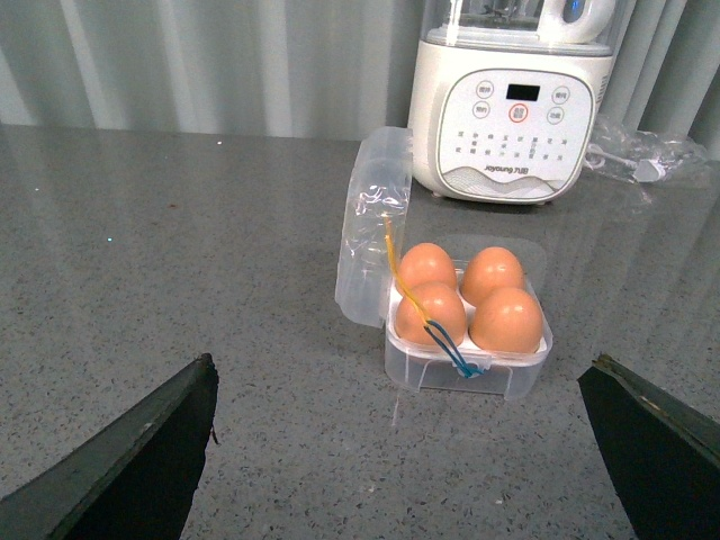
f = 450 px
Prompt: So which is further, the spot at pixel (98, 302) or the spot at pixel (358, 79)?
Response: Probably the spot at pixel (358, 79).

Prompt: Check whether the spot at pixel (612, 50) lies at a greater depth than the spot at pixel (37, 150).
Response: no

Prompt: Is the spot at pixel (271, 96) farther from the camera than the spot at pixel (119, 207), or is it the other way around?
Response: The spot at pixel (271, 96) is farther.

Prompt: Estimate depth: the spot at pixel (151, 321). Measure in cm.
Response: 32.0 cm or so.

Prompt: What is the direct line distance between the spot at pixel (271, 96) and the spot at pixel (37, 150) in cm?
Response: Approximately 34.4 cm.

